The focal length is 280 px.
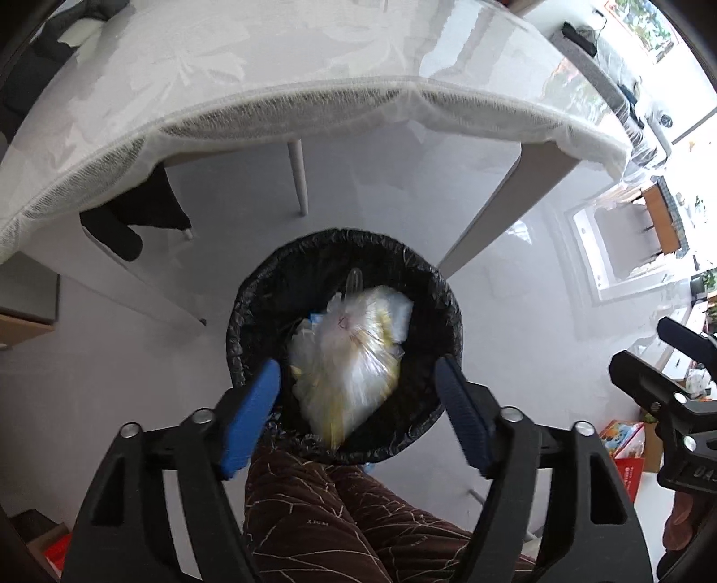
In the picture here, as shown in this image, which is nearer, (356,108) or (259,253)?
(356,108)

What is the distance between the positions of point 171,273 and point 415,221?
2.838 feet

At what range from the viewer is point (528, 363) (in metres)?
0.889

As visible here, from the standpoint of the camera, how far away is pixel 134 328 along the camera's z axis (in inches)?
28.64

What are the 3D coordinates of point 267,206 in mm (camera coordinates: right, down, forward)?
(-300, -301, 872)

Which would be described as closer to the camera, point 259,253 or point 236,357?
point 236,357

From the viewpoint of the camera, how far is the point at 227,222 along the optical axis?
0.842 metres

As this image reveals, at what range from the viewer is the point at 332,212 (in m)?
0.899

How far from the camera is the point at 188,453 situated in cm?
5.4

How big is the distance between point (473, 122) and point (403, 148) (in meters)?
1.000

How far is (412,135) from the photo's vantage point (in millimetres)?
1028

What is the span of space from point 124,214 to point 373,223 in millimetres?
765

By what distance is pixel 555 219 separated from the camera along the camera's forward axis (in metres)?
1.068

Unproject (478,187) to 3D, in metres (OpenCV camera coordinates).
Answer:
(0.516, -0.454, 1.019)

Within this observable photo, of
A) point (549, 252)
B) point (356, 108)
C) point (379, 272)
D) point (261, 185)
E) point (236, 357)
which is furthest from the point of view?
point (549, 252)

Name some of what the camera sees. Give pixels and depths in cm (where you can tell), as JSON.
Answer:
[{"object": "clear plastic bag", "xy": [345, 359]}, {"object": "black-lined trash bin", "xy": [251, 314], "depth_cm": 31.0}]

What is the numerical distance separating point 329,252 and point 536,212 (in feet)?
3.853

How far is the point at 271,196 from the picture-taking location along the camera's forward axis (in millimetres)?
881
